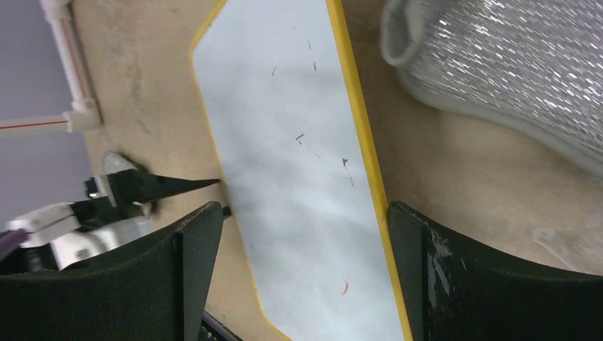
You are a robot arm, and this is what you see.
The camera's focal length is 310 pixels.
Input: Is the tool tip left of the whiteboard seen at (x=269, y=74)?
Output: no
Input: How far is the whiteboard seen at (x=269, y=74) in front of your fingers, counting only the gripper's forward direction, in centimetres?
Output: 10.4 cm forward.
